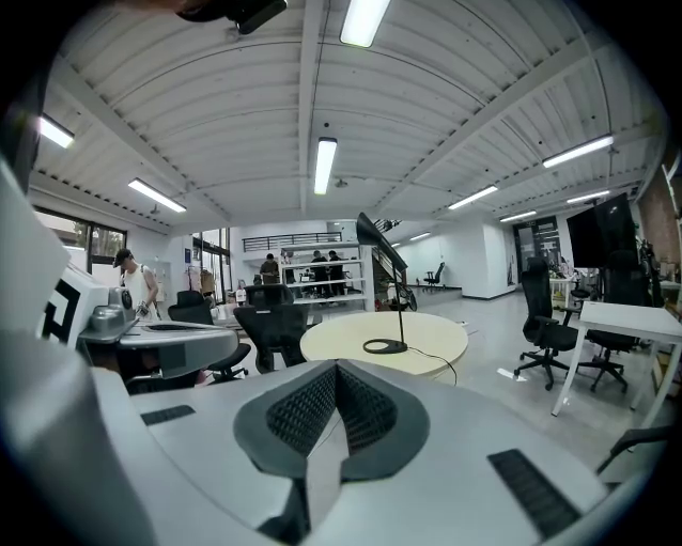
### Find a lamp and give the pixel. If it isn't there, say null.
(x=382, y=243)

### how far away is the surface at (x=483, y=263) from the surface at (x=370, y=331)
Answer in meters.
5.23

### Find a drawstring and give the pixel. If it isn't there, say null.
null

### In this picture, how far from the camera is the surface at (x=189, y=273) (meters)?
3.78

